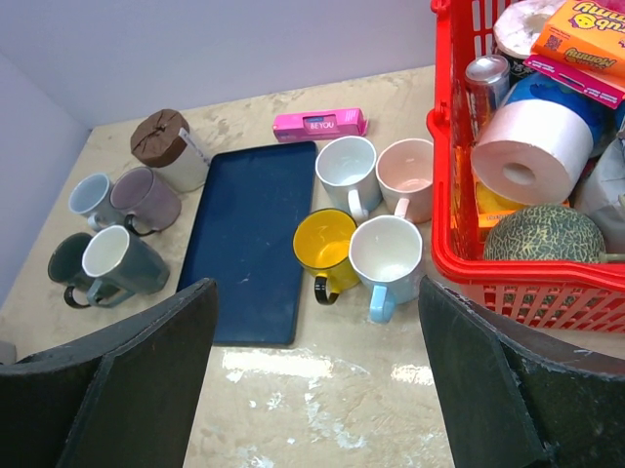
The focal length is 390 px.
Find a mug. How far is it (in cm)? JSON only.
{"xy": [322, 236], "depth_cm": 54.1}
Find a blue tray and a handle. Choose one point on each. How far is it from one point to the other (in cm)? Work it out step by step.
Blue tray: at (257, 197), depth ≈ 66.9 cm
Handle: at (383, 301), depth ≈ 40.9 cm
Difference across the image ≈ 22.5 cm
Depth difference = 66.9 − 40.9 = 26.0 cm
Straight-line distance = √(difference across the image² + depth difference²) = √(22.5² + 26.0²) = 34.4 cm
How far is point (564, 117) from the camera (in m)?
0.39
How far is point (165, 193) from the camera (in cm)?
65.7
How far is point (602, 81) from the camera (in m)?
0.38
